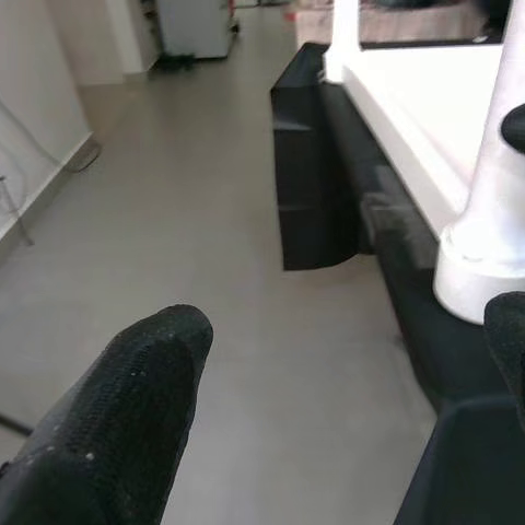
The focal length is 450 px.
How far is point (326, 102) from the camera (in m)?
0.624
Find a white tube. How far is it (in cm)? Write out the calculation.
Pixel: (345, 46)
Endpoints: (332, 39), (358, 44)
Size in pixels = √((358 − 332)² + (44 − 39)²) = 26 px
Actual size ≈ 3.8 cm
Distance from the camera = focal length × actual size ÷ size in pixels = 450 × 3.8 ÷ 26 = 65.8 cm
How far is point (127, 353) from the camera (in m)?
0.075
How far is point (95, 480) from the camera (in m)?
0.058
